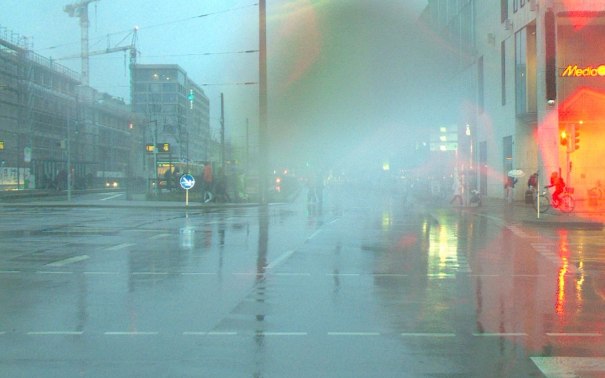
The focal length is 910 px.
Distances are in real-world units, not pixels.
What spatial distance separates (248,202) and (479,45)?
23437mm

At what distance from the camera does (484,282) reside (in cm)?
5633

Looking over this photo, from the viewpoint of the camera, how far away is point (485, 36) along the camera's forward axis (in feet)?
195

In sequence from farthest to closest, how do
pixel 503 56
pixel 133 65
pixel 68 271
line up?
pixel 503 56, pixel 133 65, pixel 68 271

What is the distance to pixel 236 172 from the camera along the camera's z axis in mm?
40480

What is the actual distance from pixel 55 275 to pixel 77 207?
91.2ft

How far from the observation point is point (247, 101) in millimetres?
40347

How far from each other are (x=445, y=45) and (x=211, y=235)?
23.0 meters

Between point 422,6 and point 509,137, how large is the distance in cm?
948

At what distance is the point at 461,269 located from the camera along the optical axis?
56887 millimetres

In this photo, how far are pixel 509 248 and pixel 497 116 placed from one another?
7872 mm

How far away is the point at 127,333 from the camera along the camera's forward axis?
8.69 m

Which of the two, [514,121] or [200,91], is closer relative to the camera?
[200,91]

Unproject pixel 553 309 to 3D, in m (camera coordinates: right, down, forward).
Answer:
(12.53, 5.78, 45.00)

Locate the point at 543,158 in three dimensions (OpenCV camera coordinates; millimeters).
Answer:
(12107, -1485, 45119)

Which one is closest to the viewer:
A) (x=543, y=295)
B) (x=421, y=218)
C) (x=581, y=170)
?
(x=543, y=295)

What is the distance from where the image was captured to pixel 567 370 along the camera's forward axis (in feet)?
23.2

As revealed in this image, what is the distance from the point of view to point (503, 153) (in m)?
54.4

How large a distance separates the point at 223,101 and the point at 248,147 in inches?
87.6

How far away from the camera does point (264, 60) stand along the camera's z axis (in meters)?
46.5

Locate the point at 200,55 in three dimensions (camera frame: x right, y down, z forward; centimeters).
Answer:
(-442, -555, 4011)

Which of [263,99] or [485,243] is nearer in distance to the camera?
[263,99]

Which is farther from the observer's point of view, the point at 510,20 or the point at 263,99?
the point at 510,20
